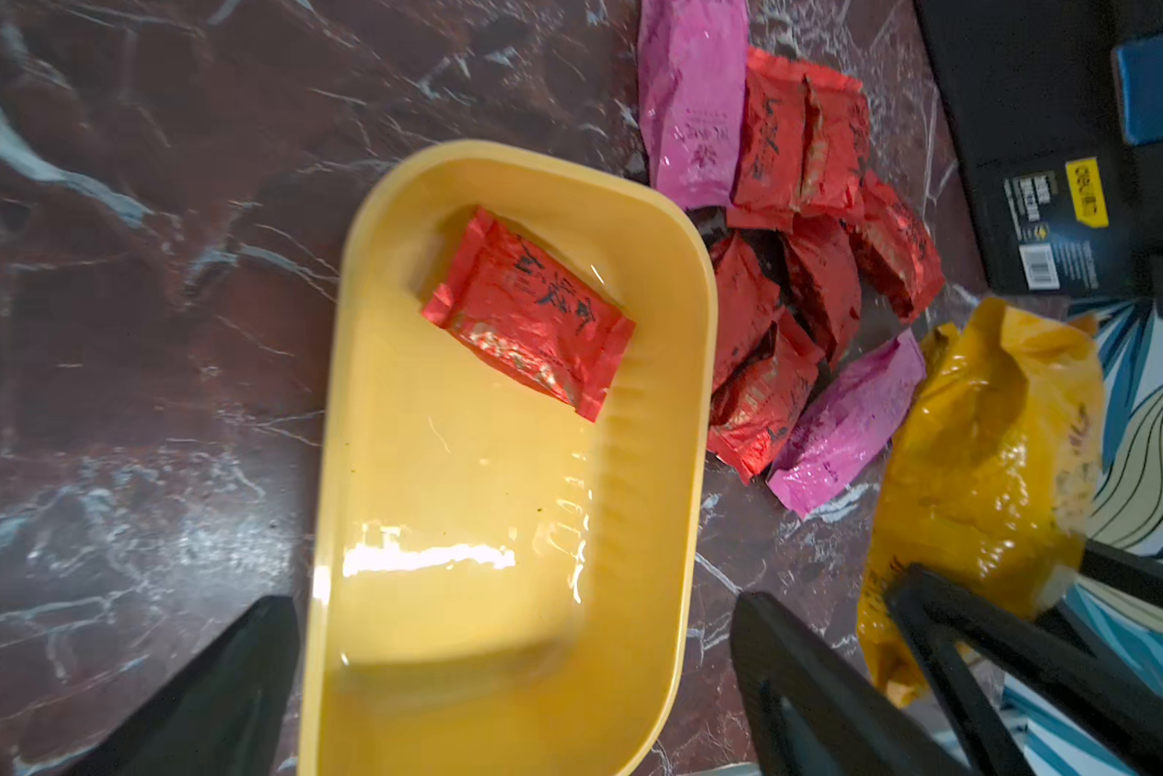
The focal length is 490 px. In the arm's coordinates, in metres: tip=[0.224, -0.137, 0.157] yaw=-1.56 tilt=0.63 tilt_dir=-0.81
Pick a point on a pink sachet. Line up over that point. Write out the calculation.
Pink sachet: pixel (691, 44)
Going straight down, the gripper lands at: (363, 442)
Error right in the picture ≈ 0.163 m
Error up in the picture ≈ 0.184 m
Picture right, in the arm's axes = (cos(yaw), sin(yaw)) = (cos(-1.56), sin(-1.56)) = (0.011, -1.000)
Picture up, in the arm's axes = (-sin(yaw), cos(yaw)) = (1.000, 0.011)
Move = error right × picture right + error up × picture up = 0.163 × (0.011, -1.000) + 0.184 × (1.000, 0.011) = (0.186, -0.161) m
New position = tip + move = (0.224, -0.137) + (0.186, -0.161) = (0.410, -0.298) m
Length of the move = √(0.186² + (-0.161)²) = 0.246 m
Lined up before the move (within 0.02 m)? 0.246 ≥ 0.02, so no
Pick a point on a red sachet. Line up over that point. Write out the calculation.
Red sachet: pixel (511, 303)
Going straight down, the gripper lands at: (363, 442)
Error right in the picture ≈ 0.059 m
Error up in the picture ≈ 0.058 m
Picture right, in the arm's axes = (cos(yaw), sin(yaw)) = (cos(-1.56), sin(-1.56)) = (0.011, -1.000)
Picture up, in the arm's axes = (-sin(yaw), cos(yaw)) = (1.000, 0.011)
Move = error right × picture right + error up × picture up = 0.059 × (0.011, -1.000) + 0.058 × (1.000, 0.011) = (0.059, -0.058) m
New position = tip + move = (0.224, -0.137) + (0.059, -0.058) = (0.283, -0.195) m
Length of the move = √(0.059² + (-0.058)²) = 0.083 m
Lined up before the move (within 0.02 m)? 0.083 ≥ 0.02, so no
